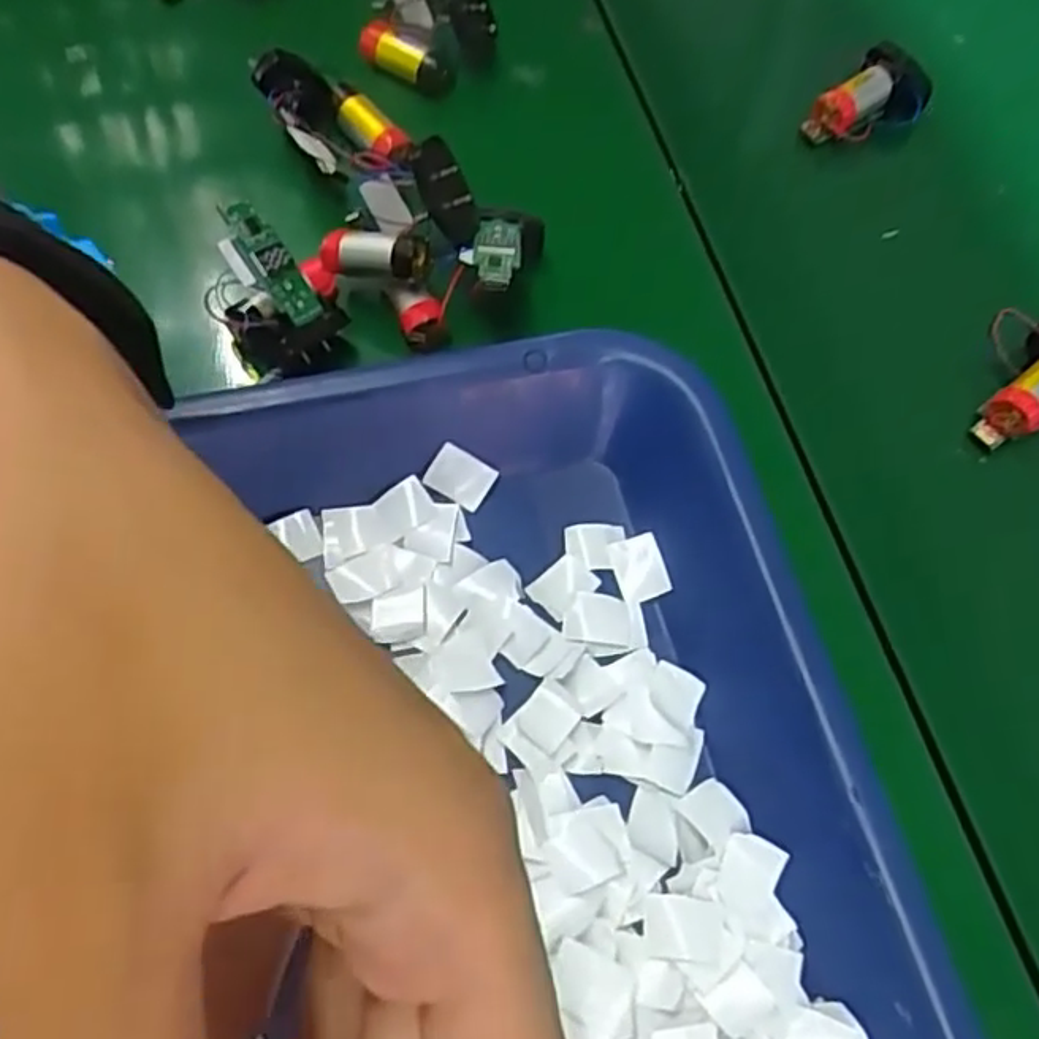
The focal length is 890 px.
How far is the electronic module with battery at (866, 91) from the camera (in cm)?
36.2
